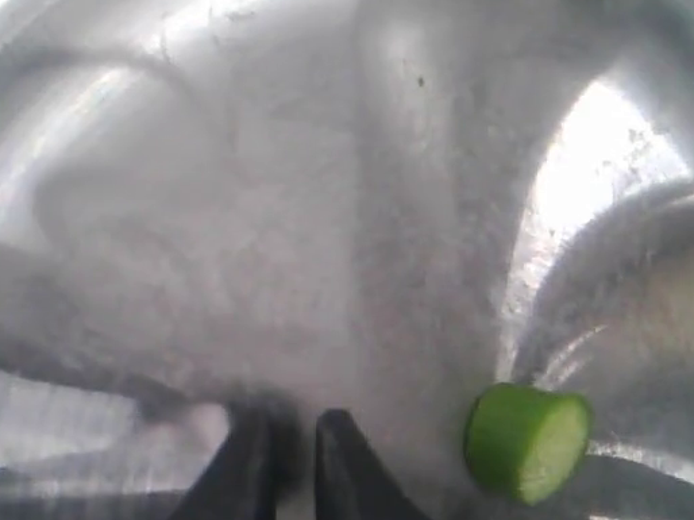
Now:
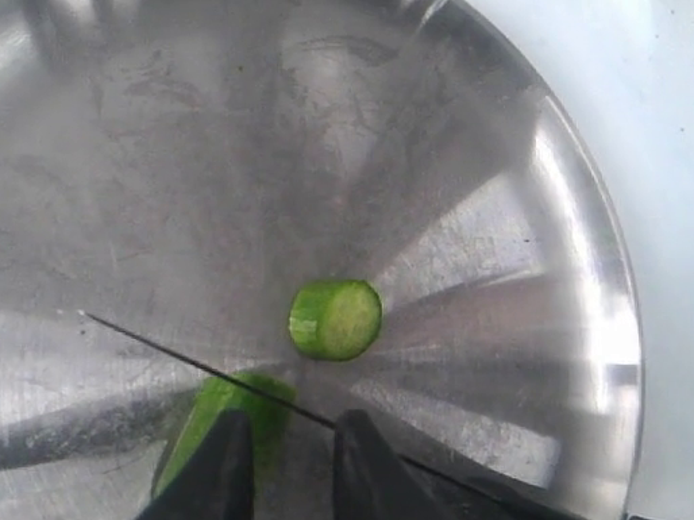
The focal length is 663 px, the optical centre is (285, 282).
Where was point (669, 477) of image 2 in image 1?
out of view
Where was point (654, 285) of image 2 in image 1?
out of view
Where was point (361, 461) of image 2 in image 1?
on the gripper
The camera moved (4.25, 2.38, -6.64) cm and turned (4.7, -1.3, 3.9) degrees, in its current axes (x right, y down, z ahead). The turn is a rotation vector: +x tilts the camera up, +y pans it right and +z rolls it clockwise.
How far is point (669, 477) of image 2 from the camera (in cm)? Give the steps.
In image 1: out of view, so can't triangulate
Depth by eye: about 27.3 cm
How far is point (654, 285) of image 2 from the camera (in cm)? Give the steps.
In image 1: out of view, so can't triangulate
Depth by eye: about 28.5 cm
